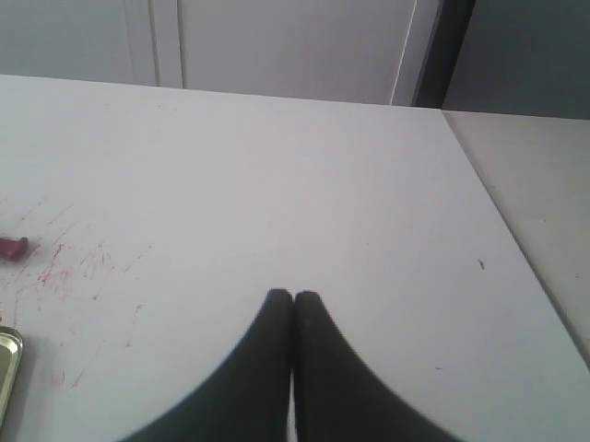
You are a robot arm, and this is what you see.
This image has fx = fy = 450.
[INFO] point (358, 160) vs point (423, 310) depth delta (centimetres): 18.5
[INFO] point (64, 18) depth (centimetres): 92.9
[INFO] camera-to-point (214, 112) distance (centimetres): 66.2
